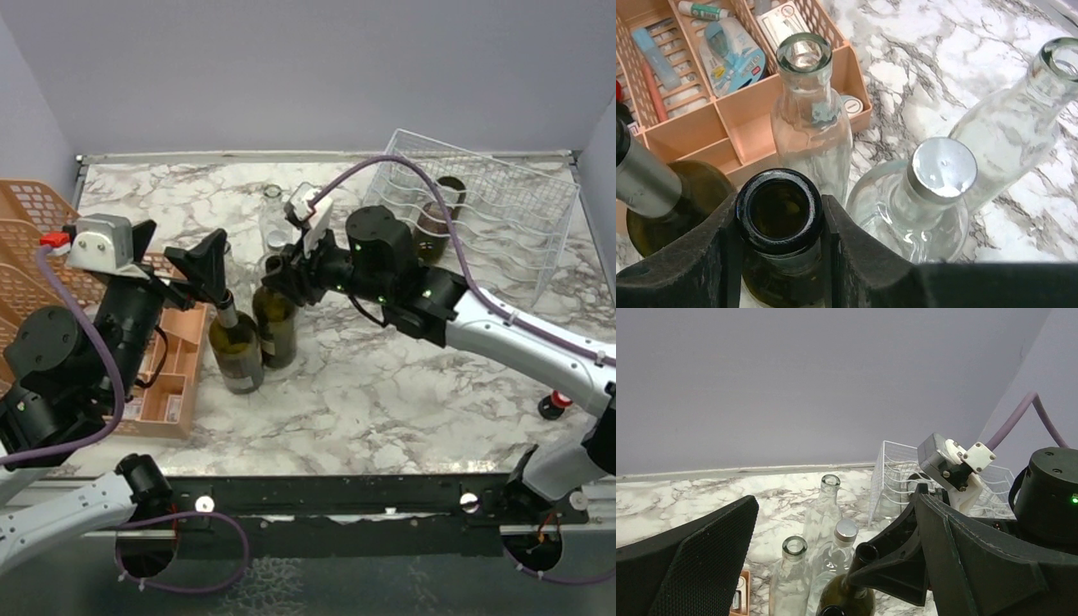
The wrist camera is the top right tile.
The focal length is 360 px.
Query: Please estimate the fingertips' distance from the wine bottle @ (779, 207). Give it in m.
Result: 0.018 metres.
